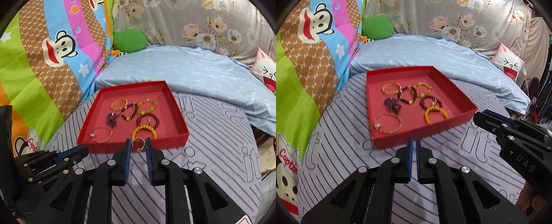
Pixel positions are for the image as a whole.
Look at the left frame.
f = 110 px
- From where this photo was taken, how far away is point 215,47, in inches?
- 27 in
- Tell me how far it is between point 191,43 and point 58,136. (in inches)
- 48 in
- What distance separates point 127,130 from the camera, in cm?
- 28 cm
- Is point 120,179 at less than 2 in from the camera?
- no
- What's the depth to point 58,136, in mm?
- 288 mm
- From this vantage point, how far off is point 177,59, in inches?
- 23 in
